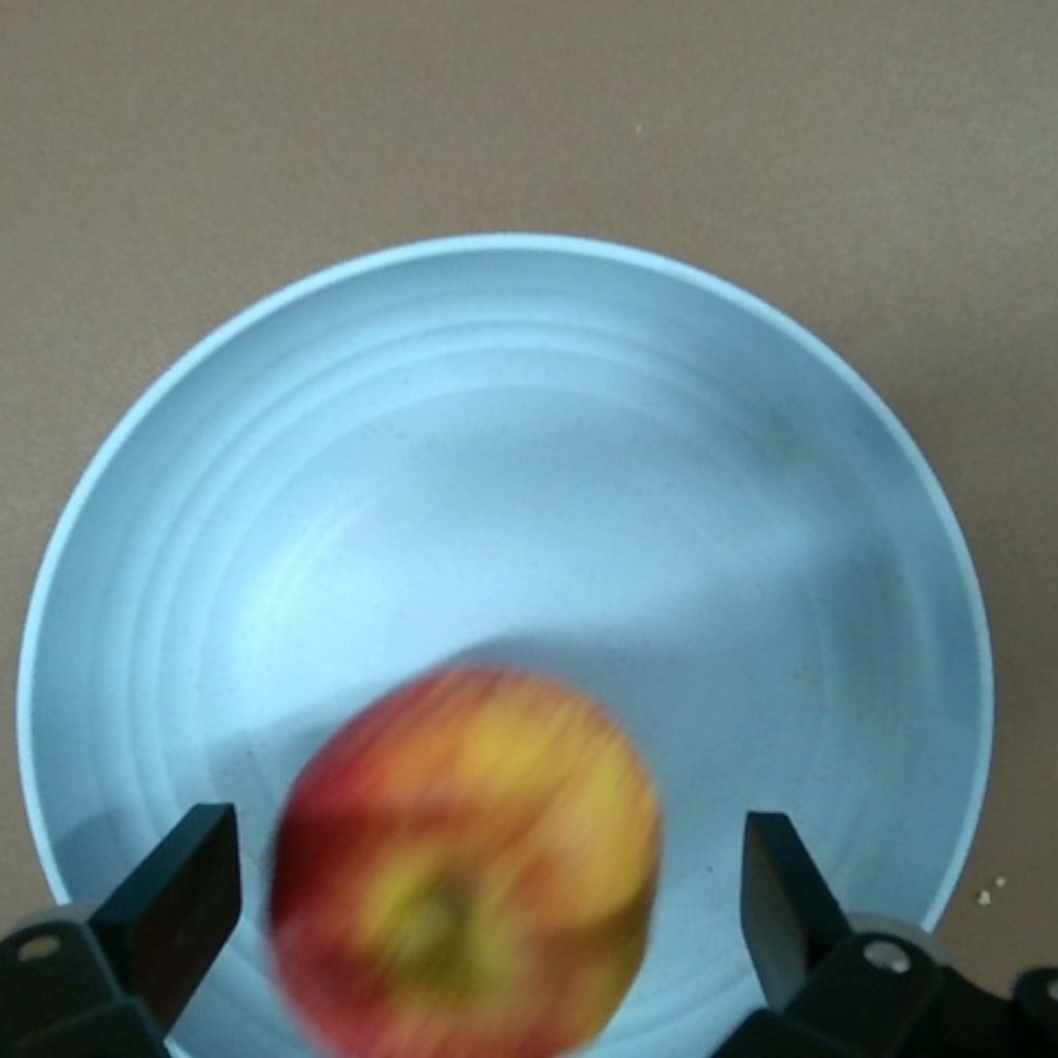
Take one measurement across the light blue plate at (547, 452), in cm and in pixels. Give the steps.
Real size ≈ 19.3 cm
Opposite edges: (25, 646), (988, 646)
Size in pixels = 988 − 25 = 963 px
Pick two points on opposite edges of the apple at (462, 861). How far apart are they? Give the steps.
Real size ≈ 6.7 cm
Opposite edges: (274, 861), (657, 861)
Size in pixels = 657 − 274 = 383 px
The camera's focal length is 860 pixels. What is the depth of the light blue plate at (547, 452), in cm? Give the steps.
Distance = focal length × real size ÷ size in pixels = 860 × 19.3 ÷ 963 = 17.2 cm
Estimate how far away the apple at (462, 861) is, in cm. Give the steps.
Distance = focal length × real size ÷ size in pixels = 860 × 6.7 ÷ 383 = 15.0 cm
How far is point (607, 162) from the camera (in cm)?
19.0
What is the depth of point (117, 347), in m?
0.189
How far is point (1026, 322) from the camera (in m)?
0.199
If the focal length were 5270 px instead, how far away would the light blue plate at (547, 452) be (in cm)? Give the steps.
Distance = focal length × real size ÷ size in pixels = 5270 × 19.3 ÷ 963 = 105.6 cm
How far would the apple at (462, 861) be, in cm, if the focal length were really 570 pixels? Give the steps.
Distance = focal length × real size ÷ size in pixels = 570 × 6.7 ÷ 383 = 10.0 cm
